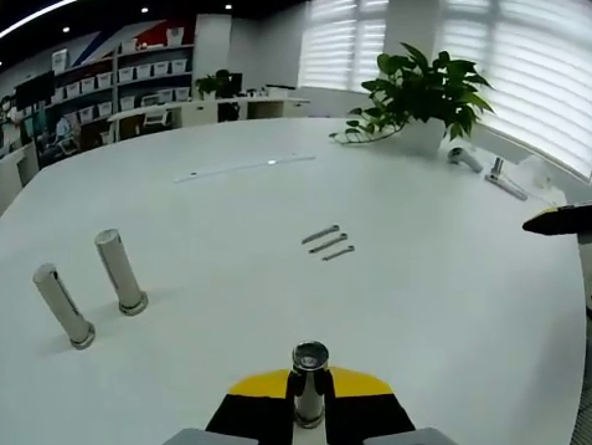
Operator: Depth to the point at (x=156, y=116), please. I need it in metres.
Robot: 3.706 metres
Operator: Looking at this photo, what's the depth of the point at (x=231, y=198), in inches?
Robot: 13.8 inches
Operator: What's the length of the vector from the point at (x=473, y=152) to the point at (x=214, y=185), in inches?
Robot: 50.0 inches
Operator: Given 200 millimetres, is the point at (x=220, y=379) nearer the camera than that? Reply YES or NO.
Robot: YES
